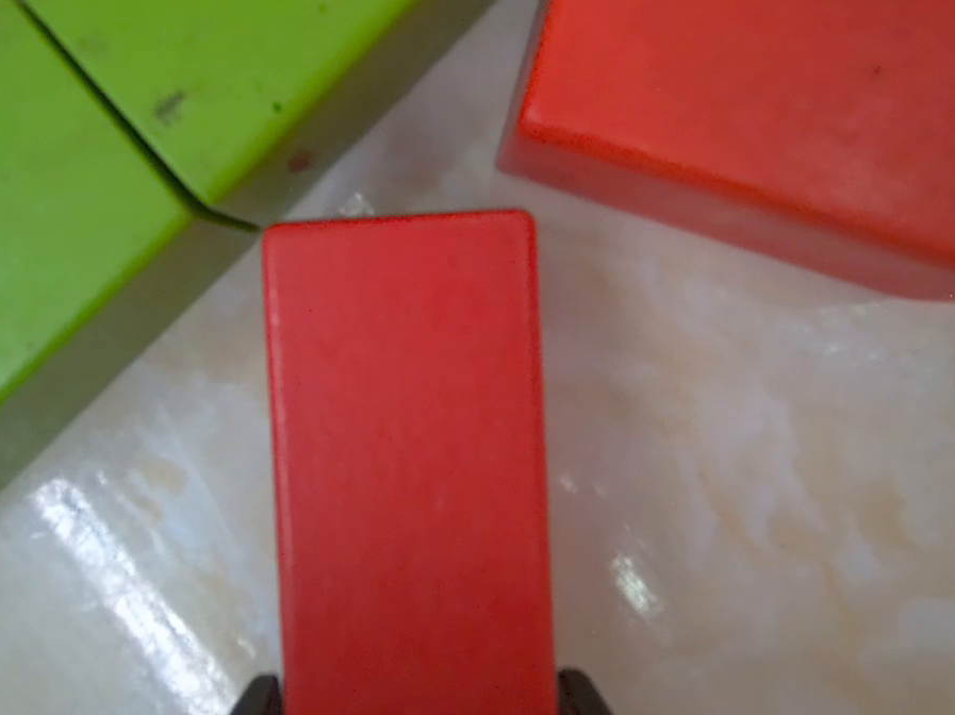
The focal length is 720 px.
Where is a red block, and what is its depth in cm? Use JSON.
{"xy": [415, 591], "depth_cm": 7.5}
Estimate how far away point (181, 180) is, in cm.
7.3
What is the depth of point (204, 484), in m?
0.107
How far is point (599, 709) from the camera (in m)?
0.085
